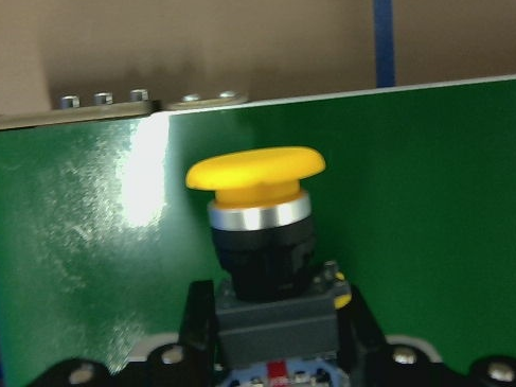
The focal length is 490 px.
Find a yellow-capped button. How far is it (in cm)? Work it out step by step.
Position in the image: (260, 177)
Opposite edges: (188, 186), (323, 169)
Apparent size = sqrt((323 - 188)^2 + (186 - 169)^2) = 136 px
Actual size ≈ 4.0 cm
Depth = focal length * actual size / apparent size = 490 * 4.0 / 136 = 14.4 cm
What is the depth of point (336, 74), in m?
0.26
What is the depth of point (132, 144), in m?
0.20
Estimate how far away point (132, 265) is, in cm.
20.3
